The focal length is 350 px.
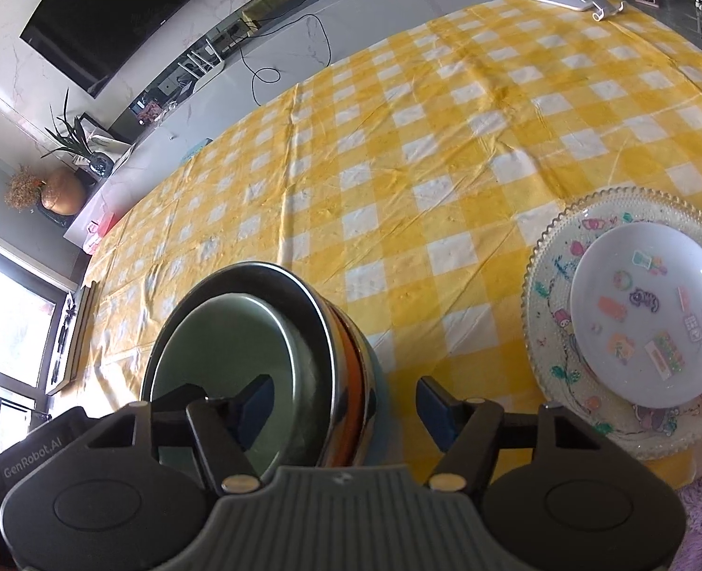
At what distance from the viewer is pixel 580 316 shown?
13.9cm

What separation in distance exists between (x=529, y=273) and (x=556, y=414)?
0.109m

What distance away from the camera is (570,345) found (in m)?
0.145

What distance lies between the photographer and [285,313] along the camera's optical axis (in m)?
0.128

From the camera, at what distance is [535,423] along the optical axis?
0.254 feet

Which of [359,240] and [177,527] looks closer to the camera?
[177,527]

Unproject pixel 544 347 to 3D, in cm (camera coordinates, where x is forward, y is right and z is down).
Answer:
(15.0, 9.3, 2.9)

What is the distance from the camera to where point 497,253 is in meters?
0.200

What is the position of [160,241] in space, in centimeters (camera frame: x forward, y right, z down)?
(45.4, -27.4, -6.6)

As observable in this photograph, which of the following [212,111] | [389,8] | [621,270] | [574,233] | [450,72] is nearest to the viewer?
[621,270]

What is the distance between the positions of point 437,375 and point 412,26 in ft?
4.790

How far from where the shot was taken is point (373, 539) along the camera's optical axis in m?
0.042

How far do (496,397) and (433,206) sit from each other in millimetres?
138

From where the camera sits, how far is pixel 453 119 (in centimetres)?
27.2

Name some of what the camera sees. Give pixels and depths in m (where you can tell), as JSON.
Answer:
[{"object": "small white plate", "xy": [646, 311], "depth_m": 0.127}, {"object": "dark flat tray", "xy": [70, 340], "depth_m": 0.474}, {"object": "beaded glass plate", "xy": [548, 273]}]

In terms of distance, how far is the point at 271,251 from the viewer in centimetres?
30.6

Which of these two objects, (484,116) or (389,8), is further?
(389,8)

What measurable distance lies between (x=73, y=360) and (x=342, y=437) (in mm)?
600
